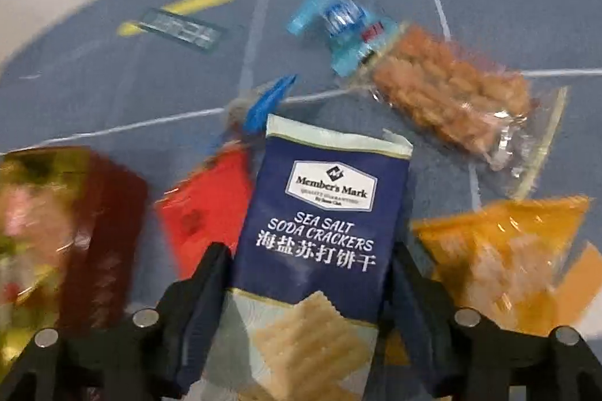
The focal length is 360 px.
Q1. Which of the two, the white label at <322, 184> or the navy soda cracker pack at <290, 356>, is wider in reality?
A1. navy soda cracker pack

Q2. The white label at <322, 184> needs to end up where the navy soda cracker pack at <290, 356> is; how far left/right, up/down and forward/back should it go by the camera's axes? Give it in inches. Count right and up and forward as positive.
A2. (-0.4, -2.0, -1.1)

